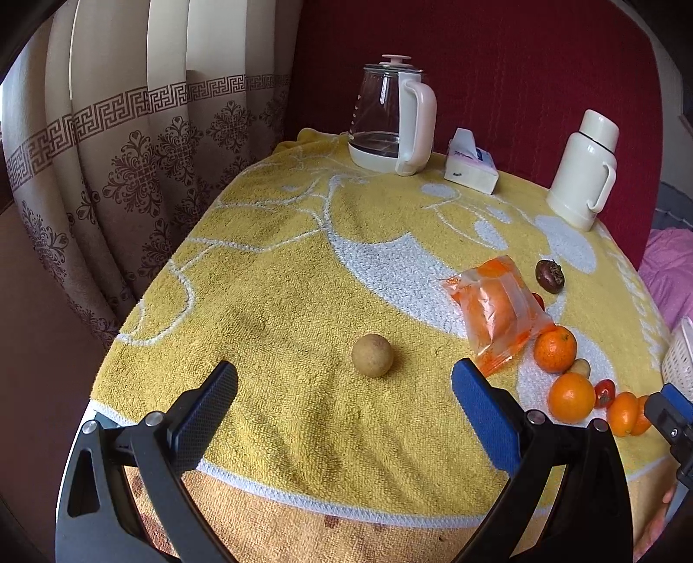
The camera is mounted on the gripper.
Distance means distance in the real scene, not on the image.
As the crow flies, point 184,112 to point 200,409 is 0.530 meters.
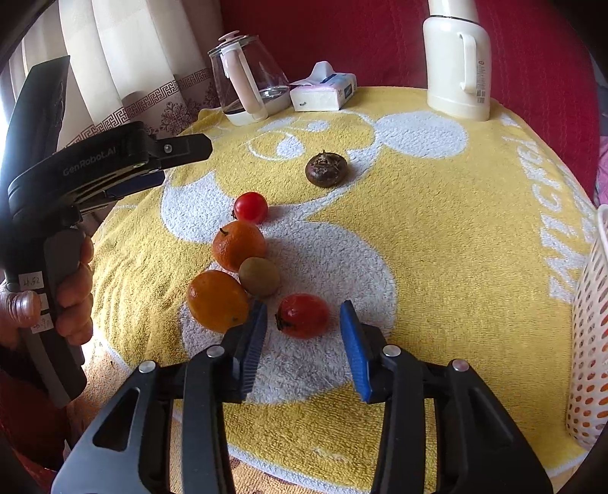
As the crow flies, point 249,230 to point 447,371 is 0.145 meters.
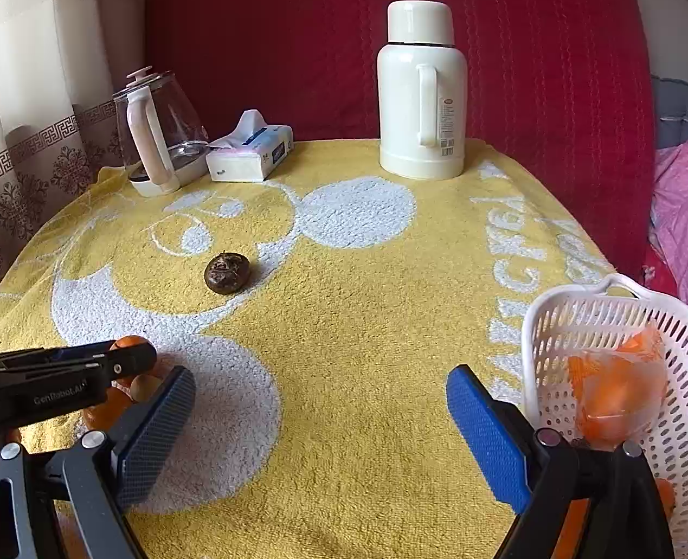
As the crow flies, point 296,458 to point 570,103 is 1.087 meters.
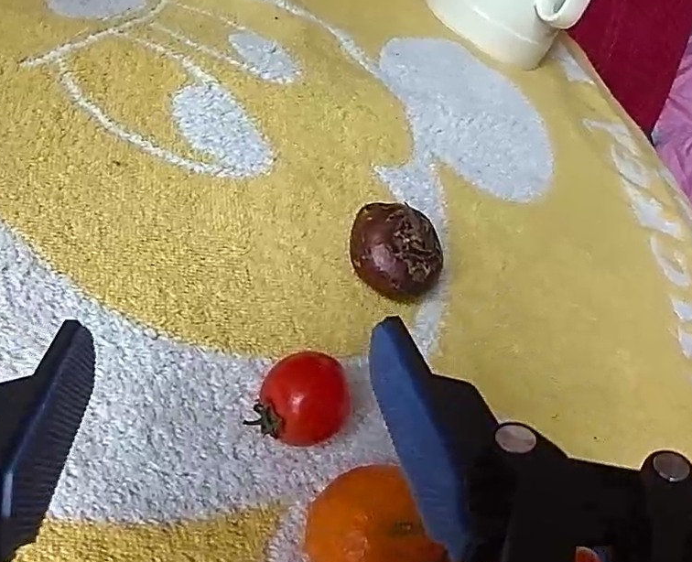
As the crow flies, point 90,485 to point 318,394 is 0.071 meters.
